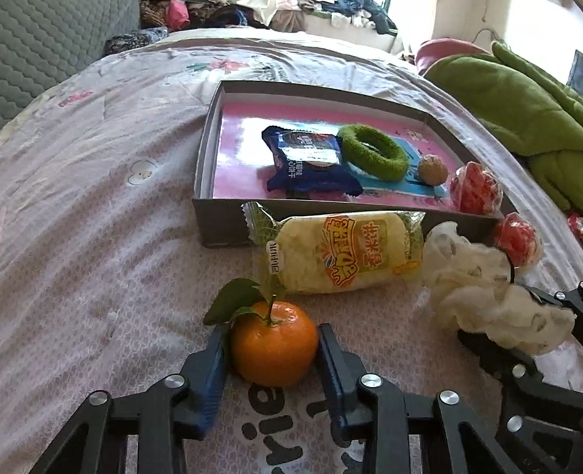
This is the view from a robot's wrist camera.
### Which sits further from the lens, the point at (203, 167) or the point at (183, 370)?
(A) the point at (183, 370) (B) the point at (203, 167)
B

### Which object has the greater depth, the point at (434, 318) or the point at (125, 138)?
(A) the point at (125, 138) (B) the point at (434, 318)
A

### Depth reading at the point at (331, 181)?
(A) 32.6 centimetres (B) 18.0 centimetres (C) 10.0 centimetres
B

